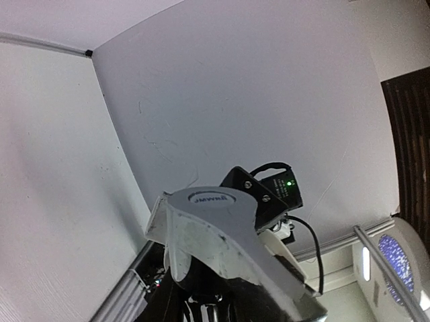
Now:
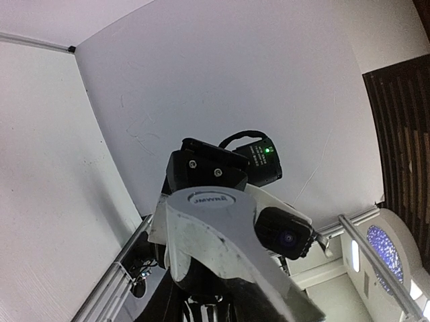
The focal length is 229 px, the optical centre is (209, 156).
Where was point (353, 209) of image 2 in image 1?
[368, 220]
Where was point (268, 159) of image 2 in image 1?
moved
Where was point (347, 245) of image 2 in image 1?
[358, 252]
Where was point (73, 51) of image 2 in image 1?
[90, 55]
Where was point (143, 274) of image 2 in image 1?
[157, 281]
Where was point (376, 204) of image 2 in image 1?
[391, 216]
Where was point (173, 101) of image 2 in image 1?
[191, 109]
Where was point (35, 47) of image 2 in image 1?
[51, 51]
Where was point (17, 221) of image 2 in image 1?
[32, 228]
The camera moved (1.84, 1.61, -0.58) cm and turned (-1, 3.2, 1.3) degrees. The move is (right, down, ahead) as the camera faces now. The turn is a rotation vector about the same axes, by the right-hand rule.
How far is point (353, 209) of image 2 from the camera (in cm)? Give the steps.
In image 1: (368, 220)
Lens distortion: too large to triangulate
Depth by eye ≈ 77.7 cm
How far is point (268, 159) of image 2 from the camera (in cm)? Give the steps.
In image 1: it moved, so can't triangulate
Depth by eye ≈ 26.6 cm
